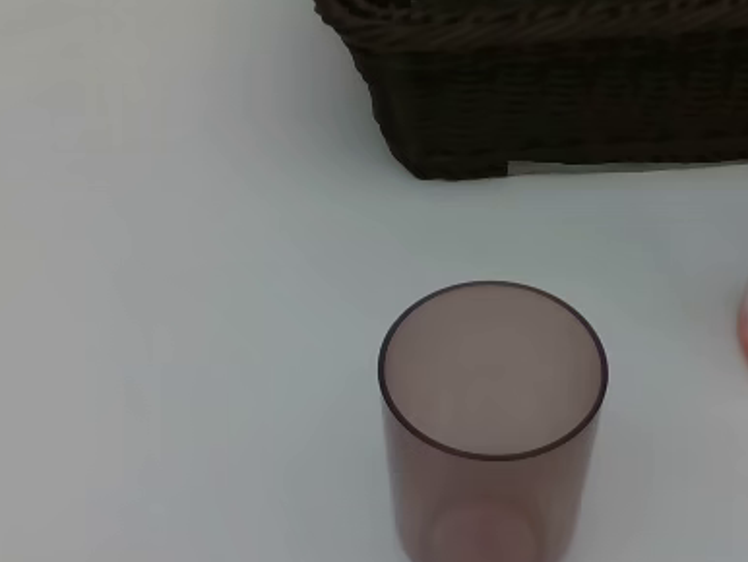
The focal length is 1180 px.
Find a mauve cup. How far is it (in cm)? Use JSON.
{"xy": [495, 431], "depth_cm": 41.3}
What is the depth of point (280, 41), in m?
0.617
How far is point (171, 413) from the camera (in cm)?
46.0
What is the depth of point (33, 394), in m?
0.464
